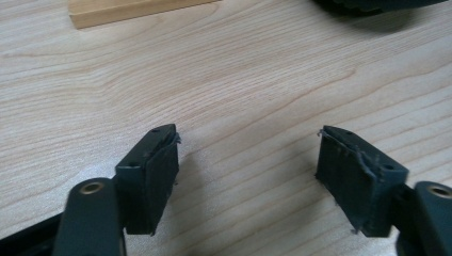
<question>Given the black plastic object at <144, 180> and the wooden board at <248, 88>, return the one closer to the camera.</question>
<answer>The black plastic object is closest.</answer>
